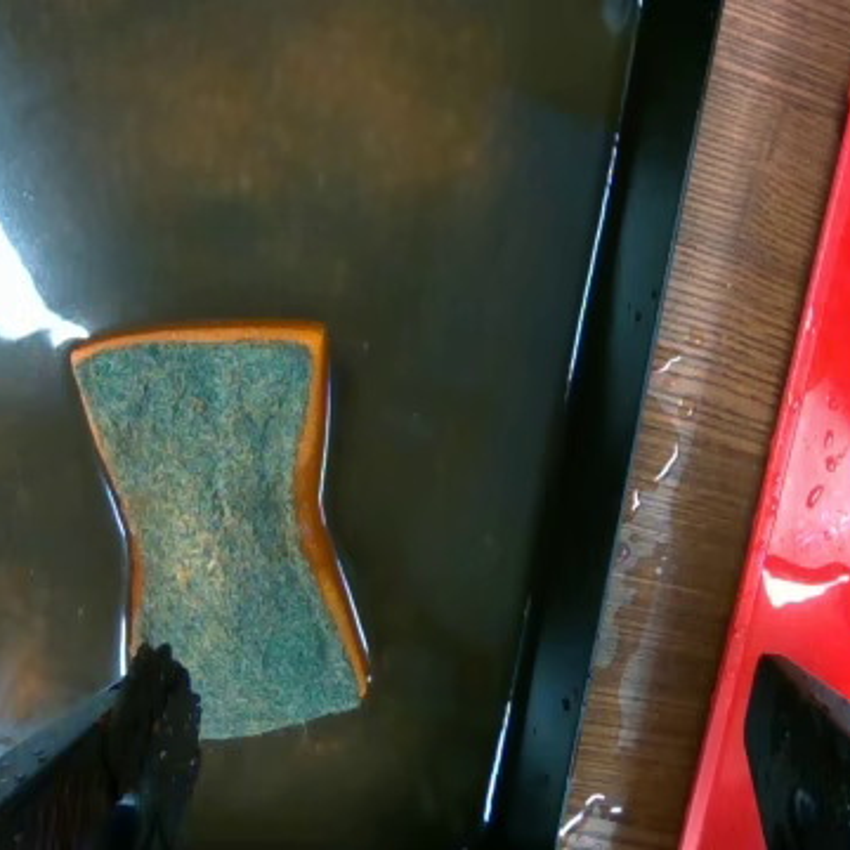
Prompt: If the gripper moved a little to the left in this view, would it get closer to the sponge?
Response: Yes

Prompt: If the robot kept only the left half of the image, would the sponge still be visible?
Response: Yes

